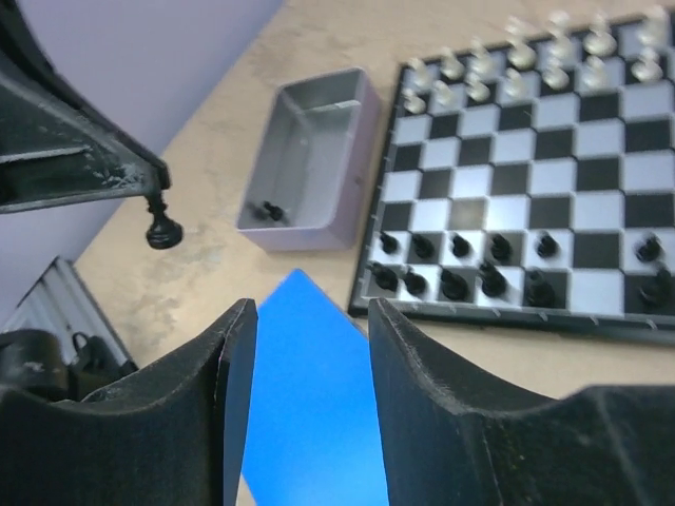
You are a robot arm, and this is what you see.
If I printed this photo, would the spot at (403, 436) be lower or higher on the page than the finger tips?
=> lower
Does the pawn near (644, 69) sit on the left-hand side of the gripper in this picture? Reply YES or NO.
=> NO
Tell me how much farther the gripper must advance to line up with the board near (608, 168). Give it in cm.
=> 18.7
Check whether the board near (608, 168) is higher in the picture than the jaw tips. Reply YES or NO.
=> YES
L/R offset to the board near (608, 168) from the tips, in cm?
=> right: 22.2
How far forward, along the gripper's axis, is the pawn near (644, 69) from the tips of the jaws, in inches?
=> 10.2
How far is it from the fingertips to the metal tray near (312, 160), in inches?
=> 15.3
